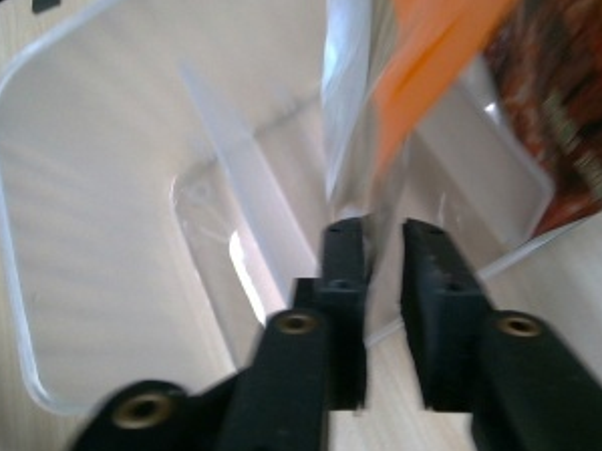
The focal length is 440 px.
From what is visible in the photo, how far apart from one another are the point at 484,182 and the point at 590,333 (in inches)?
2.92

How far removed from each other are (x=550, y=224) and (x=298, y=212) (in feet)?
0.367

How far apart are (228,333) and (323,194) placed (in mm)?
79

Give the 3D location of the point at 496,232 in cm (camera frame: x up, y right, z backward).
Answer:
(-0.3, 8.4, -18.1)

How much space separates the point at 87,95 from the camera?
0.639ft

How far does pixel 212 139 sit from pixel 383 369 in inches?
5.84

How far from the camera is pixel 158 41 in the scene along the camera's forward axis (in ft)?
0.644

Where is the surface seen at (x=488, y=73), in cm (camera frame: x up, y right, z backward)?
(7.4, 9.2, -20.6)

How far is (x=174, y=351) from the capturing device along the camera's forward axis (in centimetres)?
21.1

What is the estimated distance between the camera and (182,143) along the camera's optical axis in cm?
24.4

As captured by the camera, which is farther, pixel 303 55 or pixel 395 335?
pixel 303 55

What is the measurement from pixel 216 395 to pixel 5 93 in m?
0.159

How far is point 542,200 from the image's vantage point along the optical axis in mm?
177

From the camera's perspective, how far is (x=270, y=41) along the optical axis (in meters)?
0.216

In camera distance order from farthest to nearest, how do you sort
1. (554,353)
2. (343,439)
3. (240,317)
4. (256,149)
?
(256,149)
(240,317)
(343,439)
(554,353)

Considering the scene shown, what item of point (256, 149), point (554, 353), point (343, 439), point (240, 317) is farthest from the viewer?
point (256, 149)

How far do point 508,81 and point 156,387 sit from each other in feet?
0.619

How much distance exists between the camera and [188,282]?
8.72 inches

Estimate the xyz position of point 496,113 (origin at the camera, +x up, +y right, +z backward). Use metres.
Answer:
(0.053, 0.092, -0.199)

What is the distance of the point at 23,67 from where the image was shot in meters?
0.172

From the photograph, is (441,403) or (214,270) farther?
(214,270)

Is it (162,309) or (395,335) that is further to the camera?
(162,309)

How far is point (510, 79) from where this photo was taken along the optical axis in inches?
7.16
